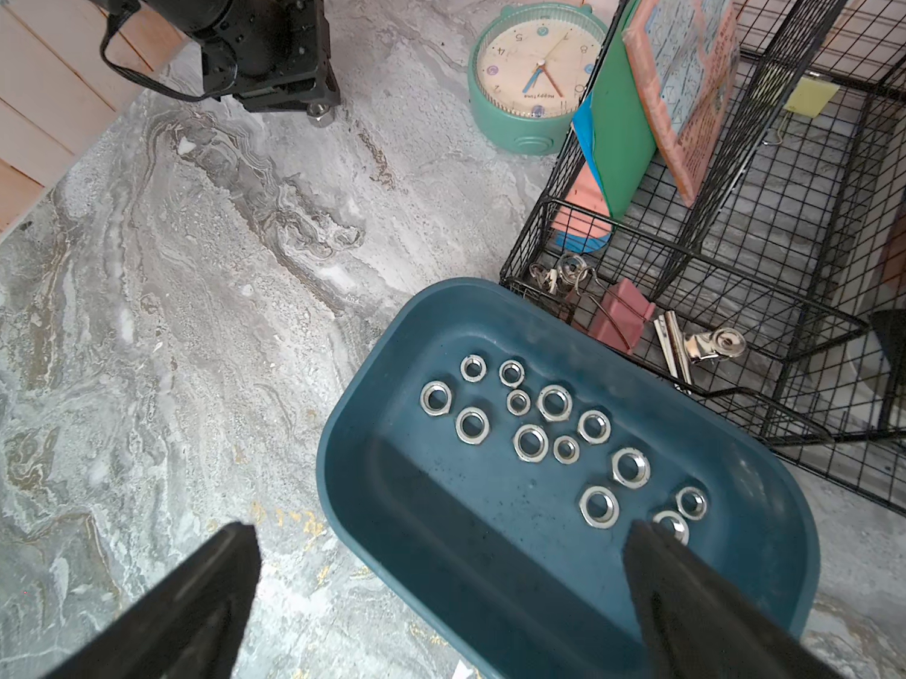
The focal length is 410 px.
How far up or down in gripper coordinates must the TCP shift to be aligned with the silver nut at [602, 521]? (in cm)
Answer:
Move the gripper 13.8 cm down.
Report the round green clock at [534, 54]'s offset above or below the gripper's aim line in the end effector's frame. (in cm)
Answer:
You'd move 11.8 cm up.
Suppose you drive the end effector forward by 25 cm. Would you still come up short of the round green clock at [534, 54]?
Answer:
yep
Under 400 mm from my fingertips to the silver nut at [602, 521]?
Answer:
yep
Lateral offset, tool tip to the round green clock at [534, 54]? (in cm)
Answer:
7.4 cm right, approximately.
